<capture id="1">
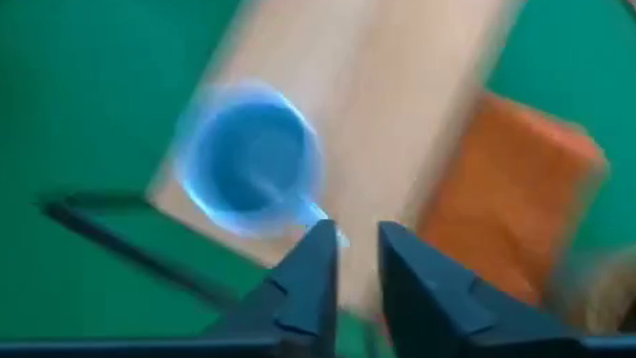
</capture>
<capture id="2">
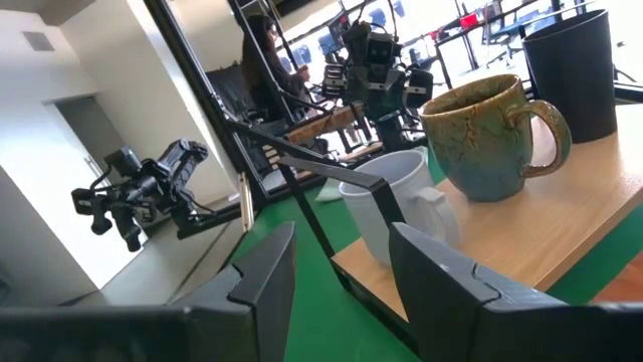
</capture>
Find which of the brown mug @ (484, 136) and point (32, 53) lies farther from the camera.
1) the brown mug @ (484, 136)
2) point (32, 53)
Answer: 2
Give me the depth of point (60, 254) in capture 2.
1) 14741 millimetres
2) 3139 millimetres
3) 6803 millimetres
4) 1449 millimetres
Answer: 2
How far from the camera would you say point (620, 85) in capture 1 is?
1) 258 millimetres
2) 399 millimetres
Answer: 2
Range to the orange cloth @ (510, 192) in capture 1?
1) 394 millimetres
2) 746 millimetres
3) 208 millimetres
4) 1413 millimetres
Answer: 1
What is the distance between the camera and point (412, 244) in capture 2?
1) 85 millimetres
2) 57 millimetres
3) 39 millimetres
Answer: 1
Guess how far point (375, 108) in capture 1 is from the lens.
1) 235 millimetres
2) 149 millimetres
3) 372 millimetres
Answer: 3
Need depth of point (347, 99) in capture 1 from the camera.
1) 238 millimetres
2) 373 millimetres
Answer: 2
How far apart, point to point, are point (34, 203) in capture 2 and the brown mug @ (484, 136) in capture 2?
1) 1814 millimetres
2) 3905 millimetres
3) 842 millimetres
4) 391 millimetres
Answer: 2
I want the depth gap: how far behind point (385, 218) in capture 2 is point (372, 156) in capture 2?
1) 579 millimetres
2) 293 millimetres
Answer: 1
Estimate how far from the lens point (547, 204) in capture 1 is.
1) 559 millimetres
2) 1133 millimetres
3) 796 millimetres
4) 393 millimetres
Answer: 4
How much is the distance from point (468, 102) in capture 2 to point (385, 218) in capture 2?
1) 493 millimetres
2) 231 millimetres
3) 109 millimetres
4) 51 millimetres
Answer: 2
